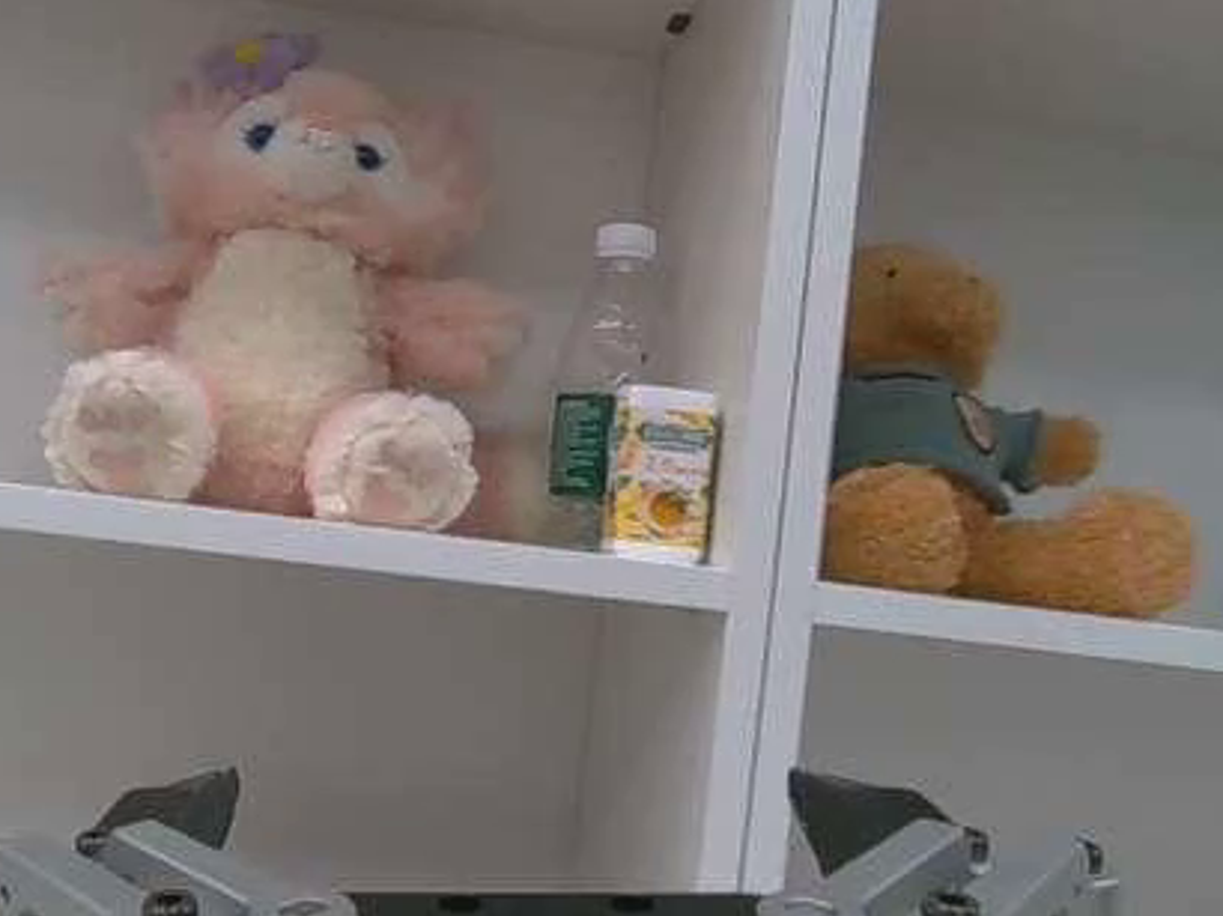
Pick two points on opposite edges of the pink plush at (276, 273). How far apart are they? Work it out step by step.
True span ≈ 20.0 cm
Edge pixels: (124, 256), (512, 301)
Apparent span = √((512 - 124)² + (301 - 256)²) = 391 px
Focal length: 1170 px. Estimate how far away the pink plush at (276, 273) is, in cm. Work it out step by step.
Depth = focal length · true span / apparent span = 1170 · 20.0 / 391 = 59.8 cm
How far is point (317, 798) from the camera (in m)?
0.712
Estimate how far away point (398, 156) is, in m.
0.628
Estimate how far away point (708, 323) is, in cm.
57.4
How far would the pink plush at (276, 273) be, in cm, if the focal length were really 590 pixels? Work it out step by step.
Depth = focal length · true span / apparent span = 590 · 20.0 / 391 = 30.2 cm
